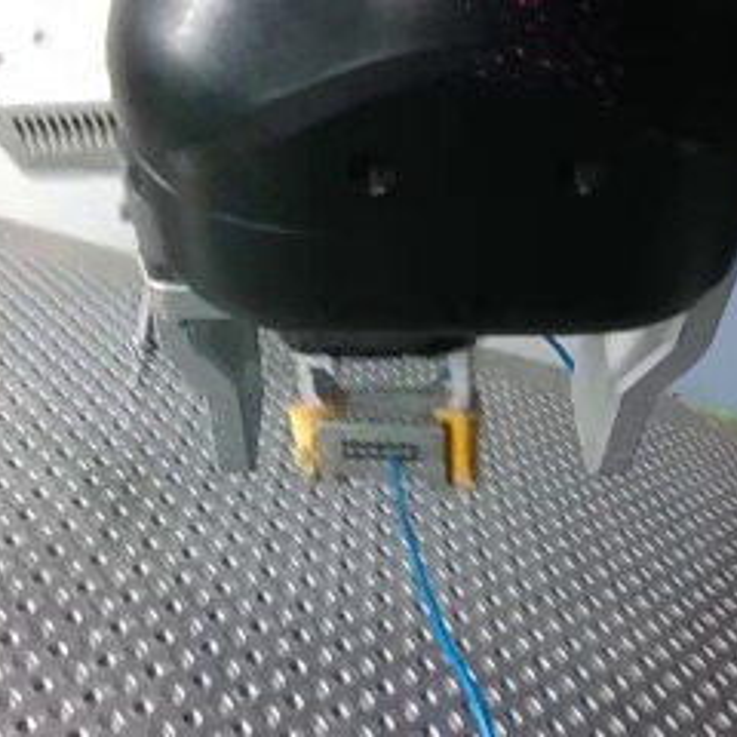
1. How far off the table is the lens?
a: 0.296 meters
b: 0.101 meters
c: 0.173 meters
a
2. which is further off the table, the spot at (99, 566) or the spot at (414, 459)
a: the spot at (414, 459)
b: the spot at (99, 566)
a
